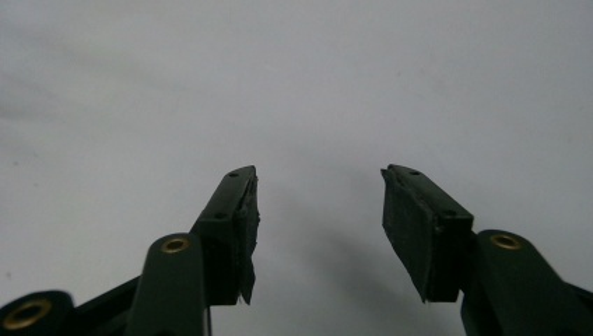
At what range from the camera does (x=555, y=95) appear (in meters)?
0.167

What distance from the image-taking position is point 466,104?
167mm

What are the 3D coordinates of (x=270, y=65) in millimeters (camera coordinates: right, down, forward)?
(-16, -64, 191)

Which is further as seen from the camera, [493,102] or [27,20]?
[27,20]

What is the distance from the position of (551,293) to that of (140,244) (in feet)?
0.468

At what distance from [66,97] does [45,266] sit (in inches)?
4.20

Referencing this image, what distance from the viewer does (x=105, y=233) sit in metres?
0.140

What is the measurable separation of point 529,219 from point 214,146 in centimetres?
15.2

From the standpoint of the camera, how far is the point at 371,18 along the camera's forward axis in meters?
0.210

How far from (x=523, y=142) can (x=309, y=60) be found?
0.412 ft

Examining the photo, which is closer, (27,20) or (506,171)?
(506,171)

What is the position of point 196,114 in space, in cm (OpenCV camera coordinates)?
(-5.7, -3.1, 17.3)

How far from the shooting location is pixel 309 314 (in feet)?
0.384

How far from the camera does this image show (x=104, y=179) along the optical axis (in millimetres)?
155

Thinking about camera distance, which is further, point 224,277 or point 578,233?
point 578,233

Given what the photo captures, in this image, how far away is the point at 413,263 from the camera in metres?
0.080

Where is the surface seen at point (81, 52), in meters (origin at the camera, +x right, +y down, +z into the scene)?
(-0.148, -0.079, 0.208)

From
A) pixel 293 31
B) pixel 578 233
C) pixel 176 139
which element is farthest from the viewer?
pixel 293 31

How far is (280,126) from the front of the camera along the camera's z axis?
0.542ft

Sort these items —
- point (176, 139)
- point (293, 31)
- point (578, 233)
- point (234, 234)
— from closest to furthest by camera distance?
1. point (234, 234)
2. point (578, 233)
3. point (176, 139)
4. point (293, 31)

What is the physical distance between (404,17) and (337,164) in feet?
0.424

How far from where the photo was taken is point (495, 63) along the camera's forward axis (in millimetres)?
182

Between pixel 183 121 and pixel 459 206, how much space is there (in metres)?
0.146
